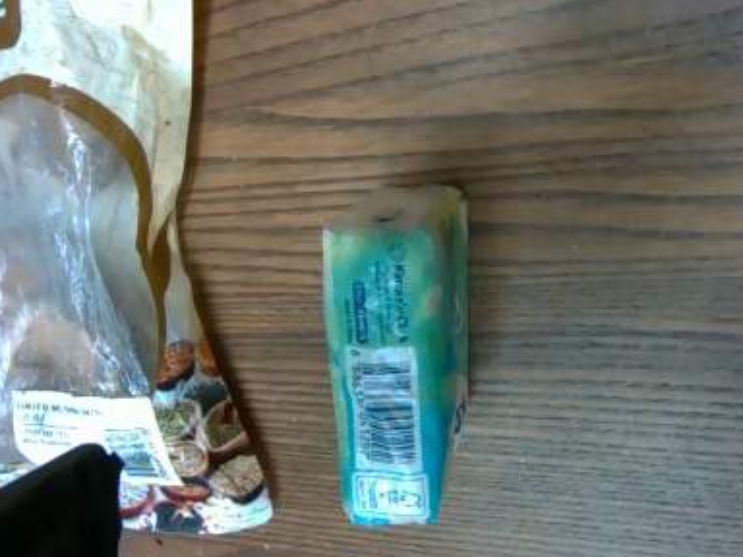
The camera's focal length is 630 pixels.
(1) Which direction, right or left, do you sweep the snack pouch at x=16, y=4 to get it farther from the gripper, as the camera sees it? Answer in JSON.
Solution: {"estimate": "left"}
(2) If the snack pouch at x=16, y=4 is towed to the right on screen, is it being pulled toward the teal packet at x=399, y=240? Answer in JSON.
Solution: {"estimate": "yes"}
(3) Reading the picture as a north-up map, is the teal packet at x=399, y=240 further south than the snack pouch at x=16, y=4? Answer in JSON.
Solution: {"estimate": "yes"}
